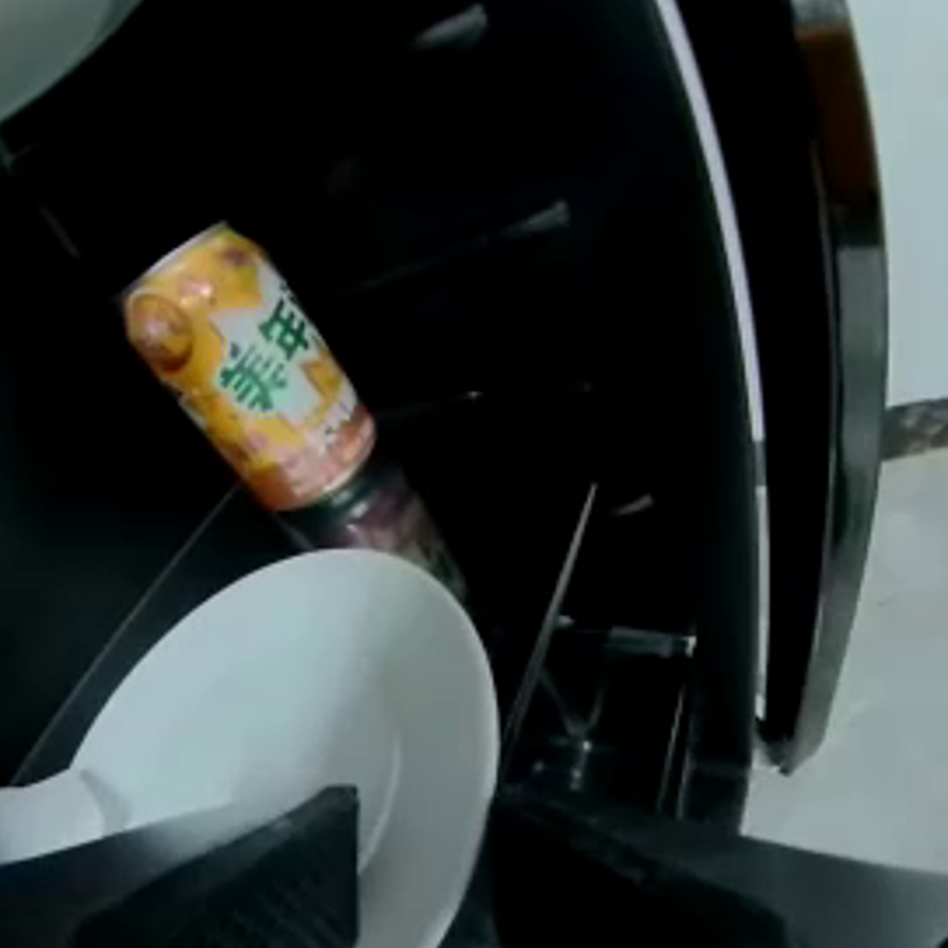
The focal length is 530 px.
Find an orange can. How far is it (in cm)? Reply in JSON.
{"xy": [243, 372], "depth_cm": 18.9}
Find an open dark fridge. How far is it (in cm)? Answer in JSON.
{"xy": [701, 173], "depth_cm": 13.8}
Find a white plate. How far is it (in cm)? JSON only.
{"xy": [299, 739], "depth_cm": 14.0}
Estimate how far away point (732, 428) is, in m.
0.204
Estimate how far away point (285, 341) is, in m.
0.193
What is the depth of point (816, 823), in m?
0.398
